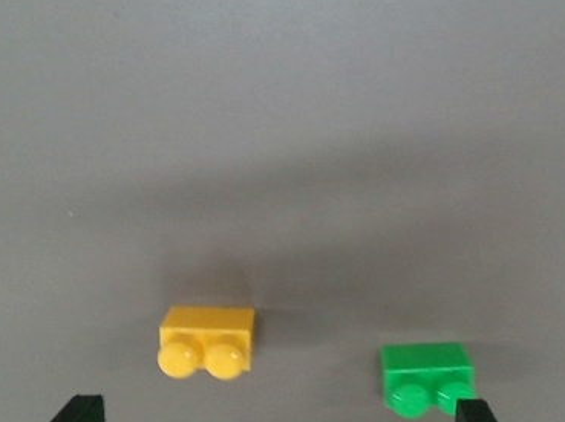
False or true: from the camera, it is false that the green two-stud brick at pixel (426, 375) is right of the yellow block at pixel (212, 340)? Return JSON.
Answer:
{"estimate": "false"}
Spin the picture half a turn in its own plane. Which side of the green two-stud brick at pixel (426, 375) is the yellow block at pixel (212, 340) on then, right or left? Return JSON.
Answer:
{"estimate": "right"}
